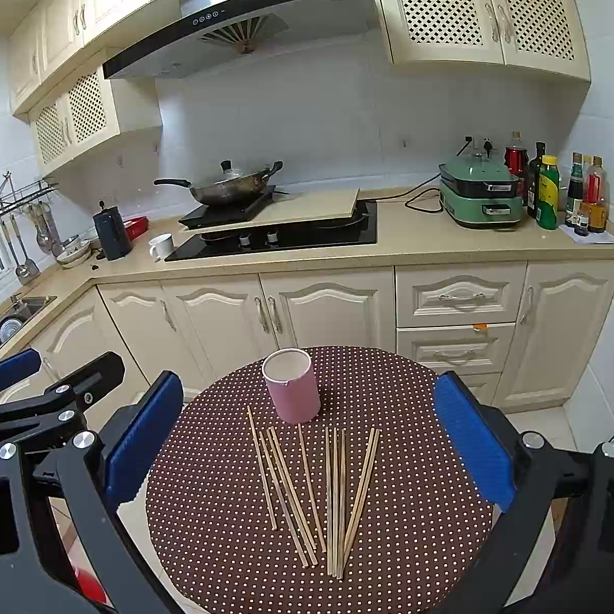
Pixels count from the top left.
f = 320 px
the pink cup at [287, 369] grip opening = 7.6 centimeters
the rounder wooden chopstick at [307, 468] / the pink cup at [287, 369] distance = 17.3 centimeters
the rounder wooden chopstick at [307, 468]/the pink cup at [287, 369] closer to camera = The rounder wooden chopstick
